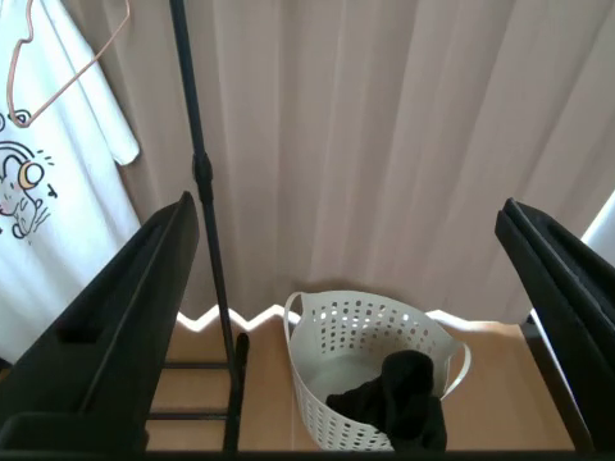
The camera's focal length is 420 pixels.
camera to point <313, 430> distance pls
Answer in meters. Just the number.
1.16
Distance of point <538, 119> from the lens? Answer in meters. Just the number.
1.01
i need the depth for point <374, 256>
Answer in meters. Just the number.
1.33
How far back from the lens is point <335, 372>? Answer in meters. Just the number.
1.35
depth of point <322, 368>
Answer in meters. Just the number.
1.35
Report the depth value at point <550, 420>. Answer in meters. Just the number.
1.33
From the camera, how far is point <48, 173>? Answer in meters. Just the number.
0.83
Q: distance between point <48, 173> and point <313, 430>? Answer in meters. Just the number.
0.93
